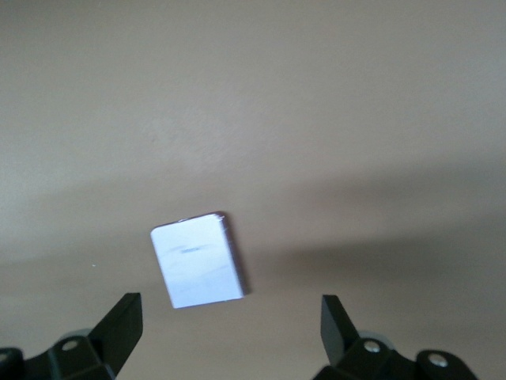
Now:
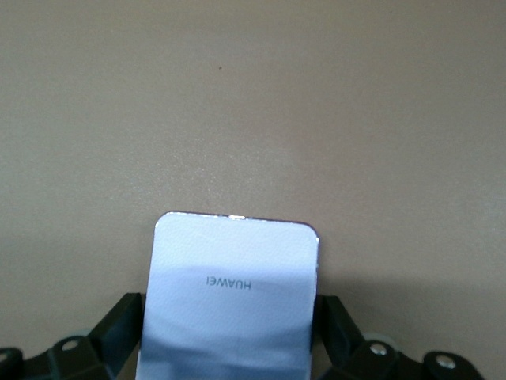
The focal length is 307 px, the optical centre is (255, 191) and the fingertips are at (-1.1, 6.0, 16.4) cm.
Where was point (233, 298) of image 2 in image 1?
[194, 256]
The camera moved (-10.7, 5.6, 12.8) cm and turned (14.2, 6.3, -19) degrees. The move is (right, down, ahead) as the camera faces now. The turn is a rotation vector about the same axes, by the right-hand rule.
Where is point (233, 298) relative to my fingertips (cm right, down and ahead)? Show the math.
In image 1: (194, 256)
Lens distortion: small
Corrected for the turn = (194, 256) rotated by (-14.2, -6.3, 19) degrees = (118, 311)
Disparity in x = 118 - 233 = -115 px
Pixels from centre = 118 - 255 = -137 px
Depth = (focal length × move right - pixels from centre × move ahead) / disparity = (307 × (-10.7) - (-137) × 12.8) / (-115) = (-3284.9 - (-1753.6)) / (-115) = -1531.3 / (-115) = 13.3 cm
Right of the camera = (x - centre x) × depth / focal length = (233 - 255) × 13.3 / 307 = -1.0 cm
Down from the camera = (y - centre y) × depth / focal length = (298 - 191) × 13.3 / 307 = 4.6 cm
From the fingertips = (right, down, depth) - fingertips = (-1.0, 4.6, 13.3) - (-1.1, 6.0, 16.4) = (0.1, -1.4, -3.1) cm
Between the fingers? maybe
